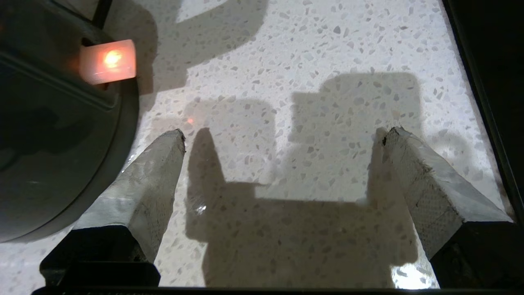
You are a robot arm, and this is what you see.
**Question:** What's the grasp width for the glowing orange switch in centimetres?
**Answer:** 2.5

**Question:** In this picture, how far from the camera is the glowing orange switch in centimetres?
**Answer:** 12.1

